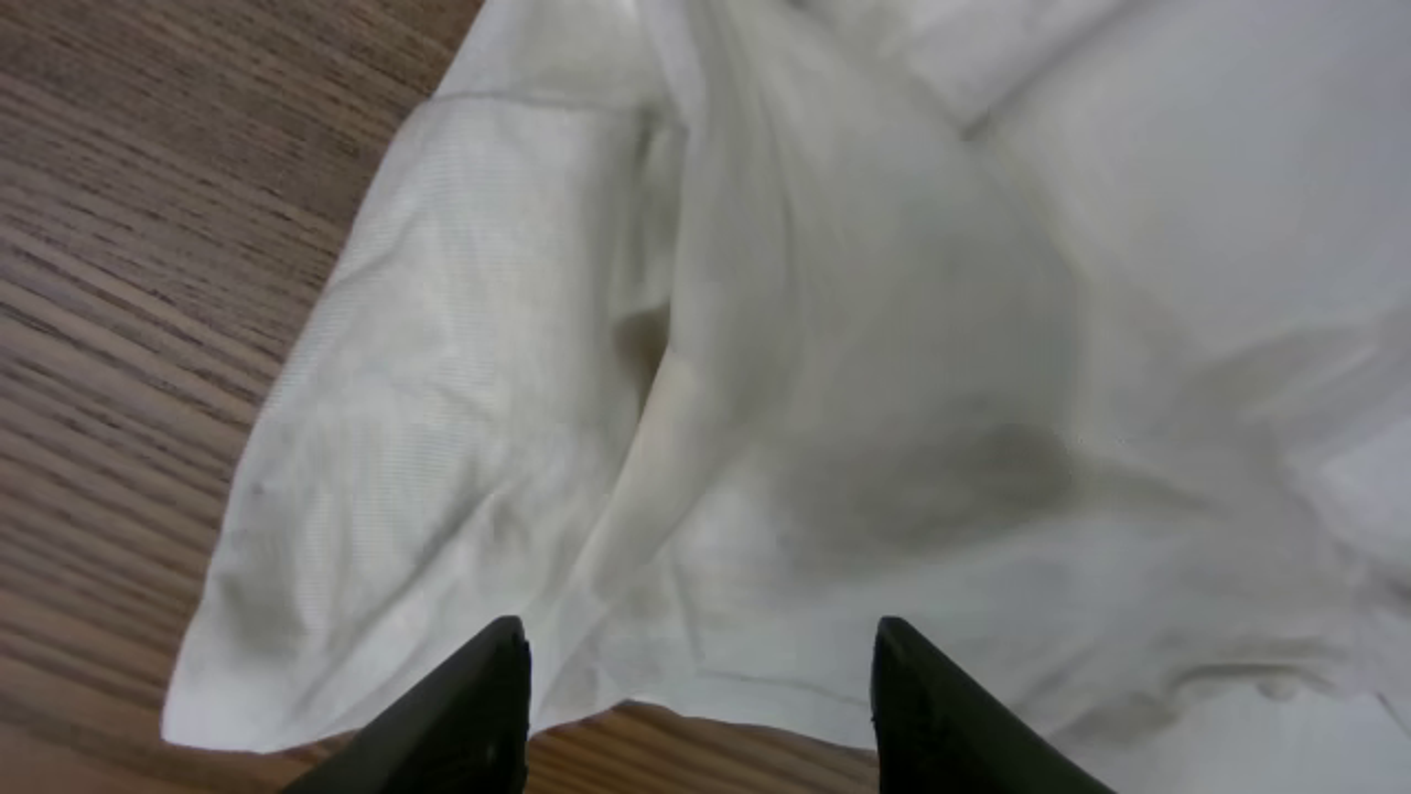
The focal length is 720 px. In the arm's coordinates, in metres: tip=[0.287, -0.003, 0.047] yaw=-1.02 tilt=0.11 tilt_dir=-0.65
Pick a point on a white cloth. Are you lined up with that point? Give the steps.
White cloth: at (722, 400)
Spot straight below the gripper: (675, 448)
Error right in the picture ≈ 0.010 m
Error up in the picture ≈ 0.010 m
Picture right, in the arm's axes = (cos(yaw), sin(yaw)) = (cos(-1.02), sin(-1.02)) = (0.523, -0.852)
Picture up, in the arm's axes = (-sin(yaw), cos(yaw)) = (0.852, 0.523)
Move = error right * picture right + error up * picture up = 0.010 * (0.523, -0.852) + 0.010 * (0.852, 0.523) = (0.014, -0.003) m
Target = tip + move = (0.287, -0.003) + (0.014, -0.003) = (0.301, -0.006) m
Distance to move = sqrt(0.014^2 + (-0.003)^2) = 0.014 m
Lined up (within 0.02 m)? 0.014 < 0.02, so yes
